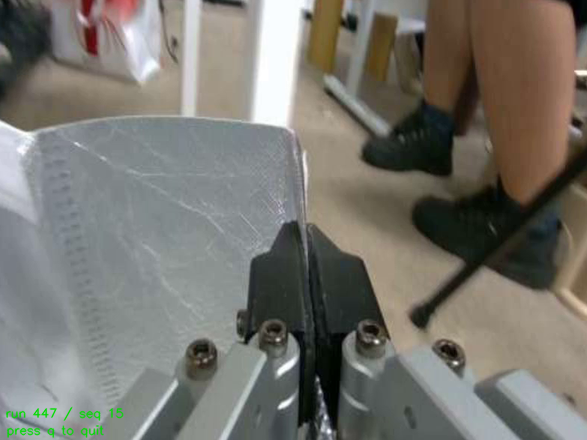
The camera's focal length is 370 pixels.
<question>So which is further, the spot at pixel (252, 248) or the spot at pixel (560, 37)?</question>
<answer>the spot at pixel (560, 37)</answer>
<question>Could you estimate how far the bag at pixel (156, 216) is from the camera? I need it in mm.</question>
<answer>approx. 174 mm</answer>
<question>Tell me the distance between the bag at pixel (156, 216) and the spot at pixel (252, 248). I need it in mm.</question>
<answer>approx. 48 mm</answer>
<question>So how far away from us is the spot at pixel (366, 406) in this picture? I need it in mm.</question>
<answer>approx. 89 mm</answer>
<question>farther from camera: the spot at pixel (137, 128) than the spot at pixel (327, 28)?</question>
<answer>no</answer>
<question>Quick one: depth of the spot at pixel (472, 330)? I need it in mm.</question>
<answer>approx. 645 mm</answer>
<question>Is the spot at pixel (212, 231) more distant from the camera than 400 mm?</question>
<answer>no</answer>
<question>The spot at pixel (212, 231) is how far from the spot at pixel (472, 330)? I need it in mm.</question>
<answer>approx. 600 mm</answer>
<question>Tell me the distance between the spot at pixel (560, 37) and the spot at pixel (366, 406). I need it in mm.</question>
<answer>approx. 680 mm</answer>
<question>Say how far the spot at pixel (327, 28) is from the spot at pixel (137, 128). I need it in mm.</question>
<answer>approx. 1776 mm</answer>
